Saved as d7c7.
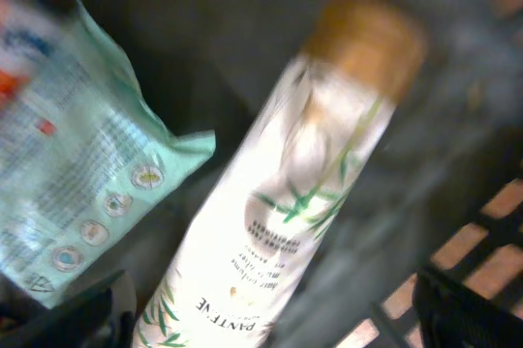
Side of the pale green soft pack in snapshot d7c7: left.
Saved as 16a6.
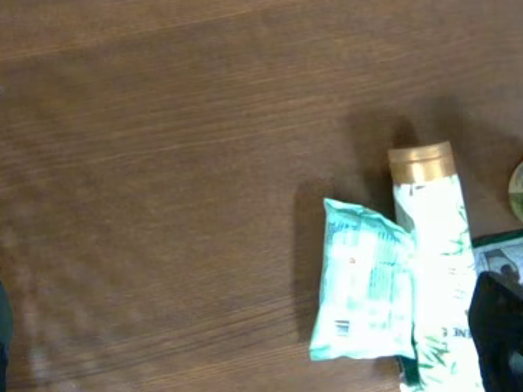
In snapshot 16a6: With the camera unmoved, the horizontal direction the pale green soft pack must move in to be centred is left.
